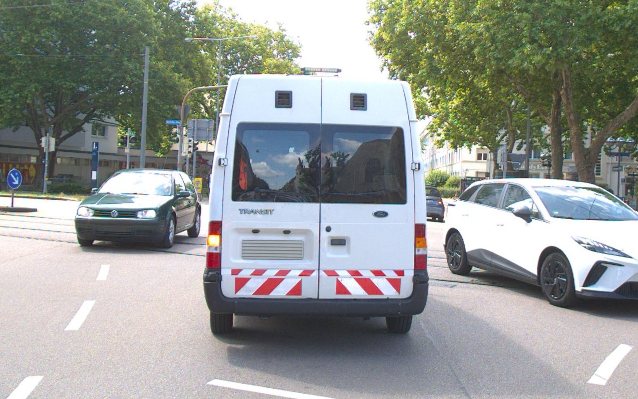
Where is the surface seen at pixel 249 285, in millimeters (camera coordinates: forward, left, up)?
(5882, 569, -668)

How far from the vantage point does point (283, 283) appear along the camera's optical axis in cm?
585

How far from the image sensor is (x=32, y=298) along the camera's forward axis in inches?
334

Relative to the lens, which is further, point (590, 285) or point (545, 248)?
point (545, 248)

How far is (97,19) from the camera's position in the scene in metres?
45.9

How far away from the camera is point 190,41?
1880 inches

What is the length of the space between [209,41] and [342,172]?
47.0 m

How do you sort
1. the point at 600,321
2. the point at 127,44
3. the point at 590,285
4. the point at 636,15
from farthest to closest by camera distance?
the point at 127,44 > the point at 636,15 > the point at 590,285 > the point at 600,321

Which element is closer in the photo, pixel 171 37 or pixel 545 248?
pixel 545 248

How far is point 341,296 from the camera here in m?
5.88

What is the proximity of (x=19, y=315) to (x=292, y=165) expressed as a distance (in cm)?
327

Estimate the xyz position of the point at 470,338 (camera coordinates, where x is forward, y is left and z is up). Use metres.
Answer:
(6.80, -1.45, -1.26)

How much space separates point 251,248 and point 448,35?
30.6 m

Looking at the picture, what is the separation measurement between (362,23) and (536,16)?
8.69 meters

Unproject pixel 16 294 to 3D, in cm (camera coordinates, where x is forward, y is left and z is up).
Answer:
(882, 364, -108)

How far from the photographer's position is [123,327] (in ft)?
23.0

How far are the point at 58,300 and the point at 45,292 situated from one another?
1.78ft

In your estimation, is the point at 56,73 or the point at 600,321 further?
the point at 56,73

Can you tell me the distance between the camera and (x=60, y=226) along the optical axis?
18.6 meters

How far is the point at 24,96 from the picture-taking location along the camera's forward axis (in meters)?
46.2

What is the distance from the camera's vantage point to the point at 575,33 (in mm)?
27235

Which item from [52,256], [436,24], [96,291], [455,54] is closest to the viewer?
[96,291]

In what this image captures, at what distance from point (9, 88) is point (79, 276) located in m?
40.3
